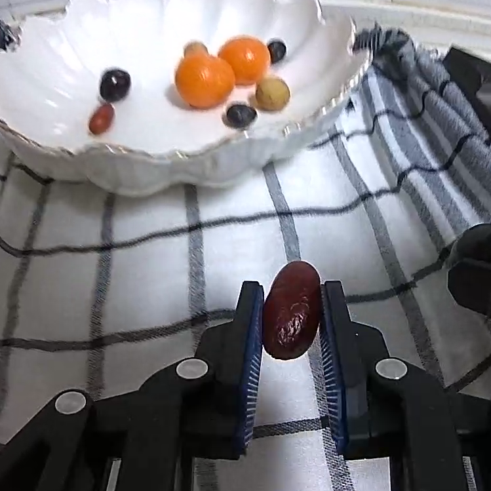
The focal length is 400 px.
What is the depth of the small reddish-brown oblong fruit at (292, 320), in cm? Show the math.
Physical span ≈ 3.1 cm
Edges: (292, 261), (292, 358)
Apparent span = 358 - 261 = 97 px
Depth = focal length * physical span / apparent span = 400 * 3.1 / 97 = 12.8 cm
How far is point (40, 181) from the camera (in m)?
0.239
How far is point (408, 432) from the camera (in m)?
0.061
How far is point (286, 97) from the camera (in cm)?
29.8
